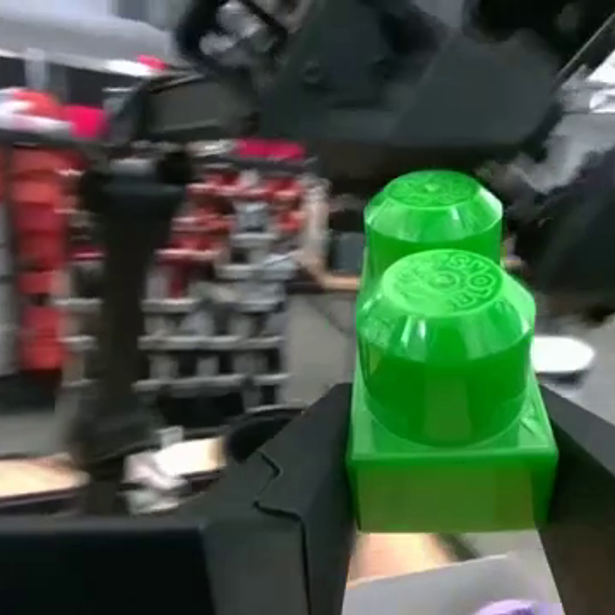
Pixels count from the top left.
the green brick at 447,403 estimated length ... 65 mm
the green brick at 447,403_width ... 25 mm
